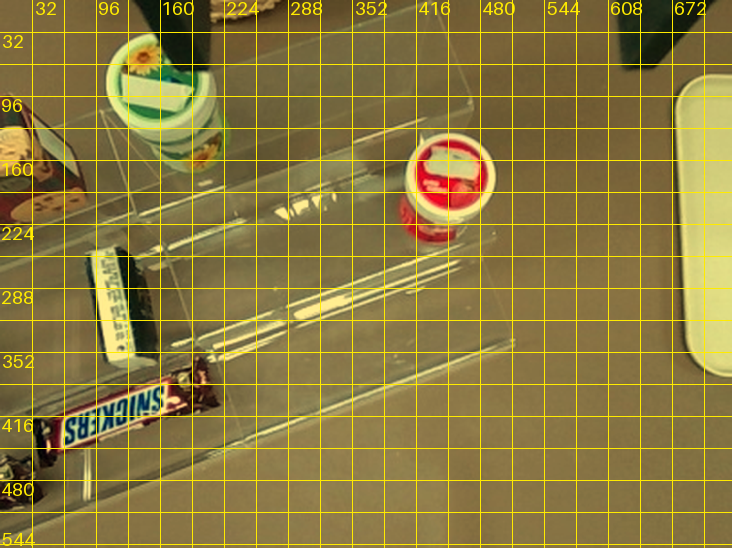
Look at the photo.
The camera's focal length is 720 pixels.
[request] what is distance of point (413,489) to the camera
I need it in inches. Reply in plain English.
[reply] I'd say 22.0 in.
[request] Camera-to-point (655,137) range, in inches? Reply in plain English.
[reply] Close to 24.3 in.
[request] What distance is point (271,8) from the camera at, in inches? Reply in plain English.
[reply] Roughly 24.5 in from the viewpoint.
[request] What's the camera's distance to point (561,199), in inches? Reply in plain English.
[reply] I'd estimate 23.8 in.
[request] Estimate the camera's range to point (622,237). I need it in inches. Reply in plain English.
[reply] Roughly 23.7 in from the viewpoint.
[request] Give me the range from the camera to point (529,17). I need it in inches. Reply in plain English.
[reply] Estimated at 24.9 in.
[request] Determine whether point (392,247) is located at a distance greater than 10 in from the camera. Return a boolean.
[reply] true
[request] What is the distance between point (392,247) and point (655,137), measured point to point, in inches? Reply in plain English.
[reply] Roughly 9.6 in in a straight line.
